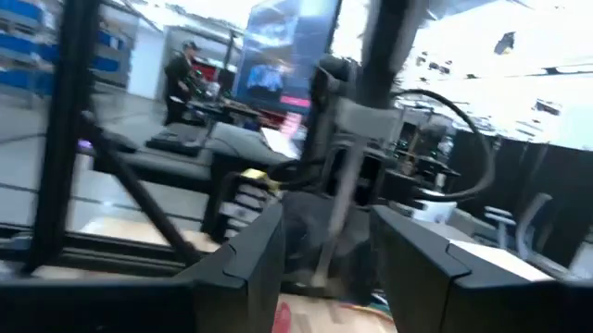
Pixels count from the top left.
Tell me the distance from the viewpoint to point (575, 98). [m]
3.324
camera to point (400, 308) distance pls
[m]
0.082
So how far is point (115, 21) from point (321, 302), in m?
4.895
Tell me the distance from the viewpoint to point (115, 21). [m]
4.047
